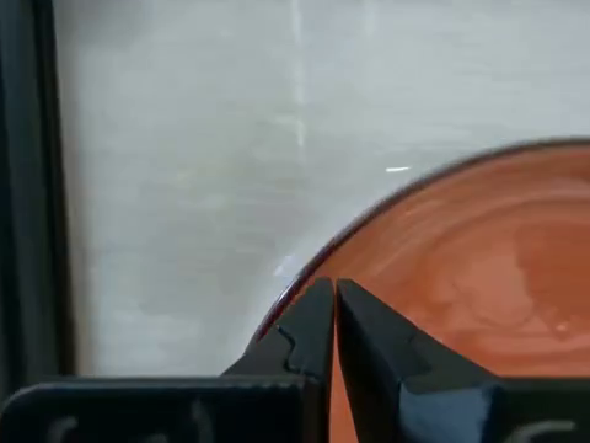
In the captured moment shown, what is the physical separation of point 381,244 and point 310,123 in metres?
0.056

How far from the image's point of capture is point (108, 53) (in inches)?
6.04

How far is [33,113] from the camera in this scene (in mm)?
146

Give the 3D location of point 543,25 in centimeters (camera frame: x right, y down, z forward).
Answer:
(10.2, -8.0, 16.1)

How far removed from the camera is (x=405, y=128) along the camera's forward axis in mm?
160

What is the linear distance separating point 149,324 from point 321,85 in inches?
4.62

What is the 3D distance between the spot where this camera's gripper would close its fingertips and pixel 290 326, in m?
0.036

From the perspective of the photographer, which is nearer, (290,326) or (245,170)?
(290,326)

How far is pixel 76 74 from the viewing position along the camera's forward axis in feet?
0.503

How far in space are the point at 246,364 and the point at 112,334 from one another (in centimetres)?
12.0

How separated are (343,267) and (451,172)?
0.058 m

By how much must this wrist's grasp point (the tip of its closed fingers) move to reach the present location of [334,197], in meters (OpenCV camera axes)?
(0.005, -0.030, 0.051)

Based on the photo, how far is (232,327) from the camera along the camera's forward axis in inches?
6.33

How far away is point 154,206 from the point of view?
157 millimetres

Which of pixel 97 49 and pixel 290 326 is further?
pixel 97 49

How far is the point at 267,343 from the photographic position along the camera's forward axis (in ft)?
0.225

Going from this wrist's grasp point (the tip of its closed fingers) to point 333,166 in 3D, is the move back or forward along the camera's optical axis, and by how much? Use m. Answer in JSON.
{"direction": "forward", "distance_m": 0.051}

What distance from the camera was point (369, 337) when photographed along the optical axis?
0.072 m

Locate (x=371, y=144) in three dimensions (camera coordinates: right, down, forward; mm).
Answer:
(31, -31, 160)

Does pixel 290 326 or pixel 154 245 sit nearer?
pixel 290 326

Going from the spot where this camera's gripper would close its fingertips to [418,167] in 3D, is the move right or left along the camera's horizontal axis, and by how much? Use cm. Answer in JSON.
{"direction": "right", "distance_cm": 3.9}

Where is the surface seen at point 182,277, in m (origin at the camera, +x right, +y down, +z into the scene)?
(-0.045, 0.022, 0.159)

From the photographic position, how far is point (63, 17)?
0.499 ft

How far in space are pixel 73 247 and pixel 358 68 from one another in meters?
0.133

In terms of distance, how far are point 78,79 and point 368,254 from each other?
0.432 feet
